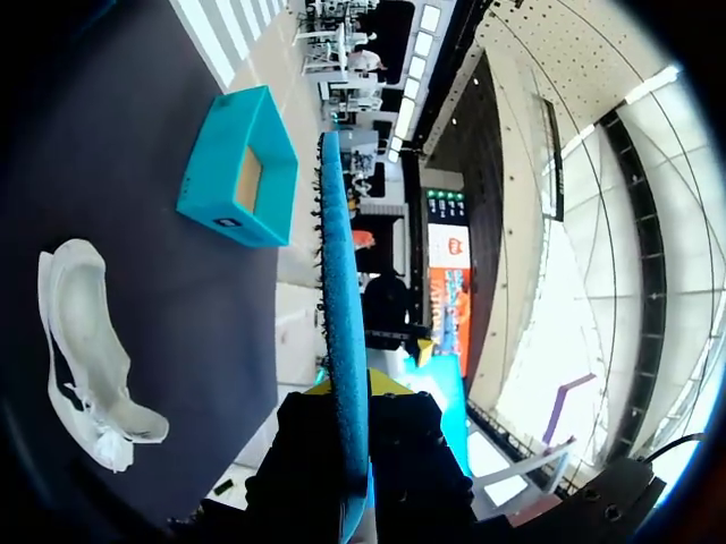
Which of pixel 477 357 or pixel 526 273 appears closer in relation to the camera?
pixel 526 273

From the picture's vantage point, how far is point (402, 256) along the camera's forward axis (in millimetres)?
7688

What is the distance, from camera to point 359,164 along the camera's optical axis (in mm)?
7170

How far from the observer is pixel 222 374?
20.46 inches

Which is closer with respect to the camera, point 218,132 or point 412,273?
point 218,132

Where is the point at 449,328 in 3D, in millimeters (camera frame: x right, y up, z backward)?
(2736, -1551, -6920)

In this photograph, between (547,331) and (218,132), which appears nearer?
(218,132)

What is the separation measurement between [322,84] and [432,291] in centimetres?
643.2

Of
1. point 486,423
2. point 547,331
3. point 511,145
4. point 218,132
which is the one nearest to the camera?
point 218,132

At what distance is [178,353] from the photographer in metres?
0.35

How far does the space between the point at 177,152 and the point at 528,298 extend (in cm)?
601.2

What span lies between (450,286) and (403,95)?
236.86 inches

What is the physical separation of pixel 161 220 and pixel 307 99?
4.96 m

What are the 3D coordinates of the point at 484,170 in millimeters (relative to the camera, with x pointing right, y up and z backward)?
(3691, 3186, -5940)

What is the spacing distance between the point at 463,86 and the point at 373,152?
3940 millimetres

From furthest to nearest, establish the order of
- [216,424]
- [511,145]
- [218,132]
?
[511,145] → [216,424] → [218,132]

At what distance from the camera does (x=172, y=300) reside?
13.80 inches

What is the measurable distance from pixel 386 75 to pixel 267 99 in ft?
19.86

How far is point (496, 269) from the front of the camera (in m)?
5.59

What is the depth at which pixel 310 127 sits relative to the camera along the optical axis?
14.089 ft

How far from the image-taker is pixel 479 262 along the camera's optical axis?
20.876 ft

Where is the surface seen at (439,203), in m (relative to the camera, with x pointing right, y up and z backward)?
(2.573, 2.425, -7.287)

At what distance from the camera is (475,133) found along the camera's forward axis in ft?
19.66
